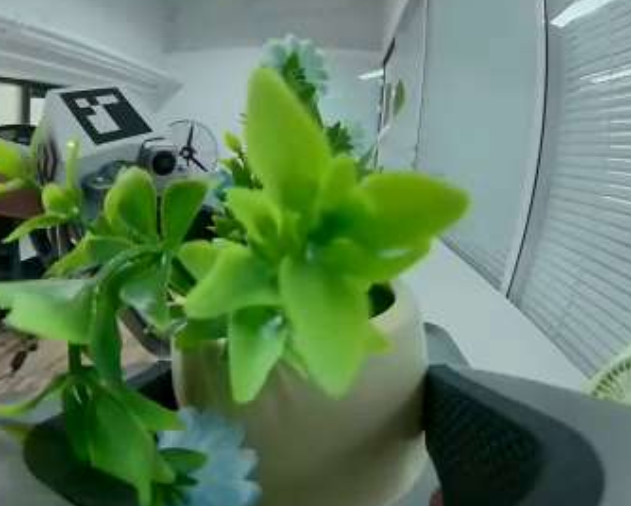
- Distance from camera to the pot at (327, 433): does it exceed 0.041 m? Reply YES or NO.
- YES.
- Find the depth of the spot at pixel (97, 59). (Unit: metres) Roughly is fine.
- 1.93 m.
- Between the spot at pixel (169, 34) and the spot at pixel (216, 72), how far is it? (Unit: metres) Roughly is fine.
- 0.94 m.
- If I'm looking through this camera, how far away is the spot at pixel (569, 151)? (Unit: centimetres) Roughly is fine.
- 43 cm.
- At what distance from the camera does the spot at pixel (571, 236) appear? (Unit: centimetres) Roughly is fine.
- 44 cm.
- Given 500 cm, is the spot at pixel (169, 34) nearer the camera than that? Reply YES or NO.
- YES.
